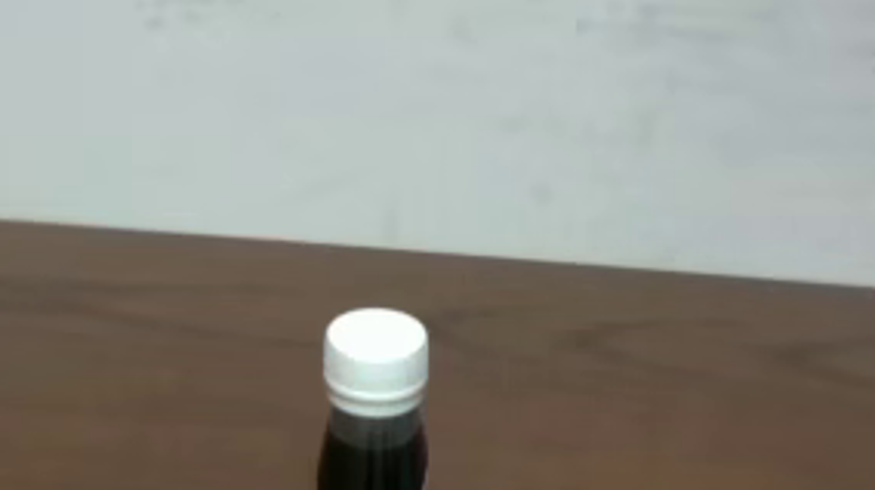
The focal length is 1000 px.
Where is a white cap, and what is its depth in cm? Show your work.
Location: (377, 343)
Opposite edges: (375, 309), (375, 414)
Span in pixels = 414 − 309 = 105 px
Real span ≈ 3.0 cm
Distance = focal length × real span / span in pixels = 1000 × 3.0 / 105 = 28.6 cm
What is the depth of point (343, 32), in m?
0.534
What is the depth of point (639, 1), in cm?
52.2
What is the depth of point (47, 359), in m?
0.473
